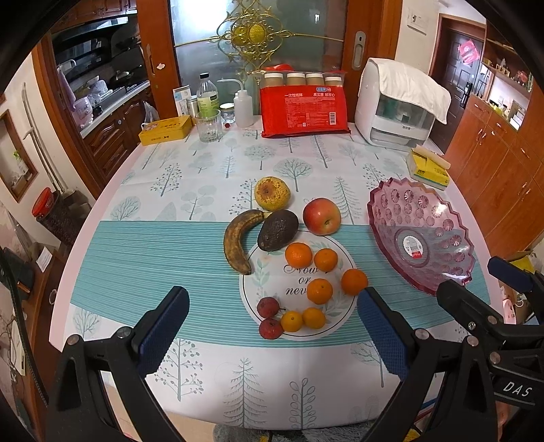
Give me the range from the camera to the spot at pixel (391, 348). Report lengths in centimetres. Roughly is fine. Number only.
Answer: 7
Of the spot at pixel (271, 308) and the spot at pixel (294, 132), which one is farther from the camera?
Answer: spot at pixel (294, 132)
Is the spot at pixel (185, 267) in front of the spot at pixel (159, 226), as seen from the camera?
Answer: Yes.
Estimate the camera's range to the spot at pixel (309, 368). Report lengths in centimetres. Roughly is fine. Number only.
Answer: 25
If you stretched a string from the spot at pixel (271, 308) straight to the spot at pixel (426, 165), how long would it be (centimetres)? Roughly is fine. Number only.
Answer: 57
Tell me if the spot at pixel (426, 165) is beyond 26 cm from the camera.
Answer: Yes.
